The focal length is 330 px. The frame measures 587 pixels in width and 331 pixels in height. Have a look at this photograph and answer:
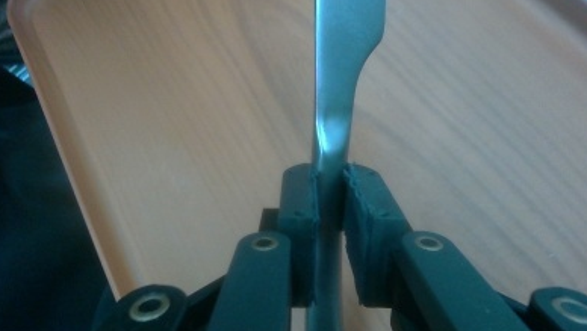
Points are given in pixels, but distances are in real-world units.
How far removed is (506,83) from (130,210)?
0.691 feet

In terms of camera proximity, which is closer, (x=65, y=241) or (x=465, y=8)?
(x=465, y=8)

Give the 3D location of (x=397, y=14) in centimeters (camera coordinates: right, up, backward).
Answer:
(5.7, 8.3, -17.8)

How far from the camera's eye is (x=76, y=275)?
0.22 m

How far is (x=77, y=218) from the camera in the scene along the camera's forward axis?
0.766 ft

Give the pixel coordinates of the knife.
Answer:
(344, 55)

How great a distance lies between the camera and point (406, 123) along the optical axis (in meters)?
0.16

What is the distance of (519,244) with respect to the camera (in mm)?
140

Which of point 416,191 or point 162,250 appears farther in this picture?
point 162,250

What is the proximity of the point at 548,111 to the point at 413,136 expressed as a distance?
61mm

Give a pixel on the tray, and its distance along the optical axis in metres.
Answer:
(167, 138), 0.197 metres

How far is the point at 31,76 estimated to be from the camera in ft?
0.73

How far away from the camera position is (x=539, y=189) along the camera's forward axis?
0.14 meters

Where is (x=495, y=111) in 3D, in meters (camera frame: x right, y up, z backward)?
(0.096, 0.026, -0.154)

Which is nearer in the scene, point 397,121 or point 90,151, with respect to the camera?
point 397,121

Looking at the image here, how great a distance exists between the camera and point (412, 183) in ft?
0.51

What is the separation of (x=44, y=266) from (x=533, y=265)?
0.28 meters

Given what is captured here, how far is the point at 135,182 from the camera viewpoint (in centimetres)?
19.5

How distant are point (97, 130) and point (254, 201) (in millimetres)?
119
